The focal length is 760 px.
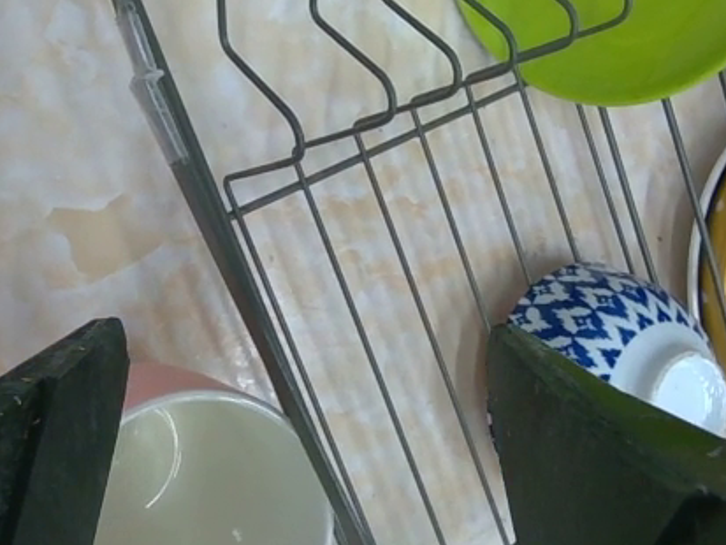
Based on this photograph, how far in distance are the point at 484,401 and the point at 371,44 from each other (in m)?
0.175

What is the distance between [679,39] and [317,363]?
0.191 m

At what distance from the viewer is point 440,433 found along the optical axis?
0.359 metres

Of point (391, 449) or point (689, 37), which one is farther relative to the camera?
point (391, 449)

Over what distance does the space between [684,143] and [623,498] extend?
0.392 meters

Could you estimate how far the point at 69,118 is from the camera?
0.887ft

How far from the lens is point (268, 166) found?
309 mm

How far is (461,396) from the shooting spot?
1.194 feet

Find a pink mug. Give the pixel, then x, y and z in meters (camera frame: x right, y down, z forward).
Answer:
(203, 528), at (-0.053, 0.084, 0.249)

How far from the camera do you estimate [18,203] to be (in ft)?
0.862

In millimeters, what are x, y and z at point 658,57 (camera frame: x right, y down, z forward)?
(114, -84, 301)

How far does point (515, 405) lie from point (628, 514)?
1.74 inches

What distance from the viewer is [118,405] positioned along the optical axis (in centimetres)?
14.2

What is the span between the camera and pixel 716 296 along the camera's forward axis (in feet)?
1.333

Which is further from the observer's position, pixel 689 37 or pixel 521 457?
pixel 689 37

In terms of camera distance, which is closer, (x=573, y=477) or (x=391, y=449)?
(x=573, y=477)

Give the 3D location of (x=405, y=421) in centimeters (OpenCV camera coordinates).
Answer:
(1.8, 6.7, 34.9)

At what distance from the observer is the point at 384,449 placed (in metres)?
0.344
